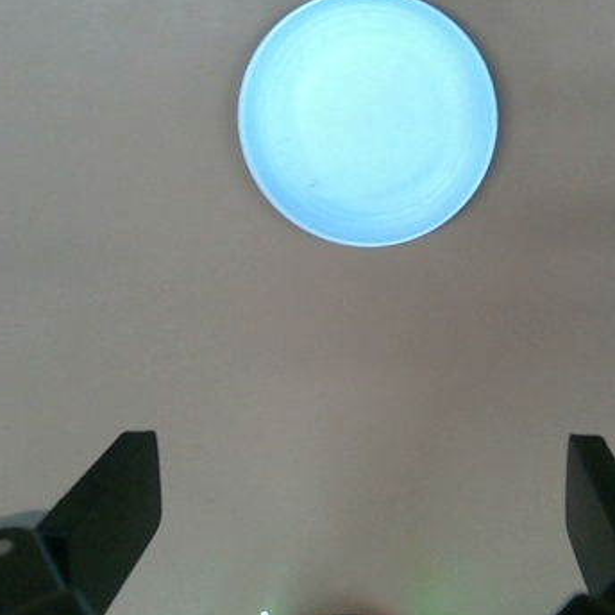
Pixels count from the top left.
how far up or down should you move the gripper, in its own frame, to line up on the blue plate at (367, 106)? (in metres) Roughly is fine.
up: 0.11 m
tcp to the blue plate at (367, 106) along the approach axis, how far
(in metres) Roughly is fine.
0.40 m
